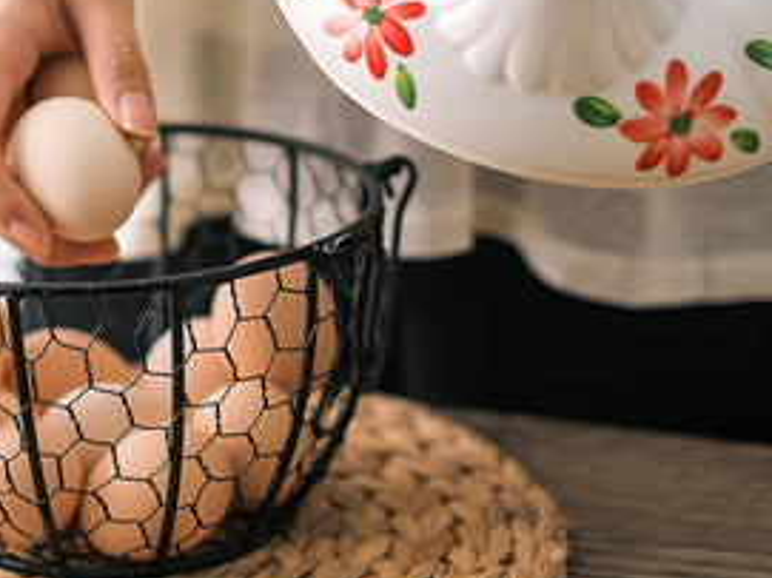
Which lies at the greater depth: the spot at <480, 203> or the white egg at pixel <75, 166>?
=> the spot at <480, 203>
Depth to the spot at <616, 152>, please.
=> 644 mm
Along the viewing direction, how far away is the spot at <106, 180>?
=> 752 mm
